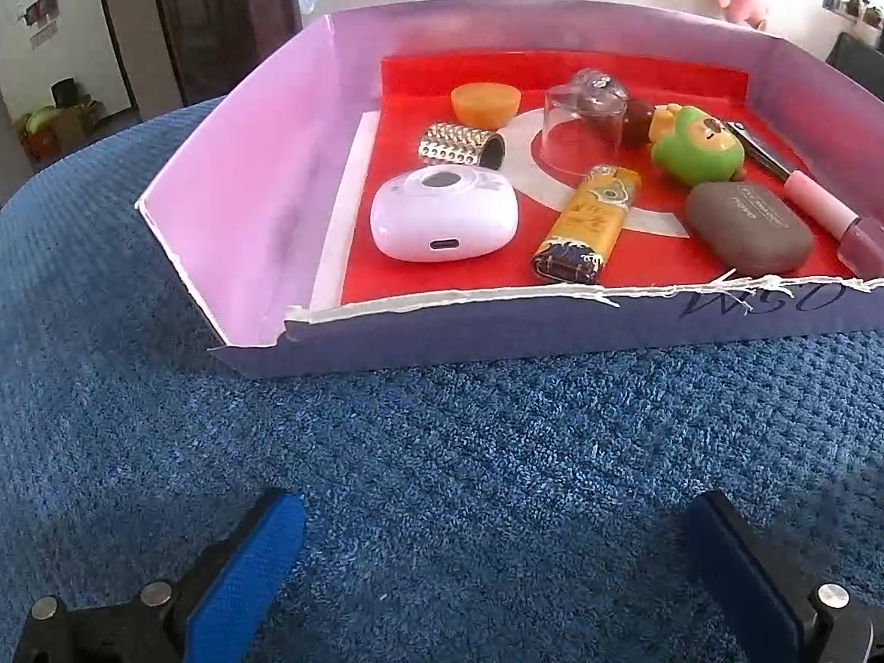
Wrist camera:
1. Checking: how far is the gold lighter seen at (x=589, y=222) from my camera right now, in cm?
15.7 centimeters
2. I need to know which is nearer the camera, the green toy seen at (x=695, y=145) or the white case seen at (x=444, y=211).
the white case
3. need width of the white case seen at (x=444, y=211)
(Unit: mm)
50 millimeters
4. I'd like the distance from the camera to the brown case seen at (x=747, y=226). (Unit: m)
0.154 meters
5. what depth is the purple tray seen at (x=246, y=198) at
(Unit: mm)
133 millimeters
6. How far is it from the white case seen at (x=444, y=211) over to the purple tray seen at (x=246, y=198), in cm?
6.8 centimeters
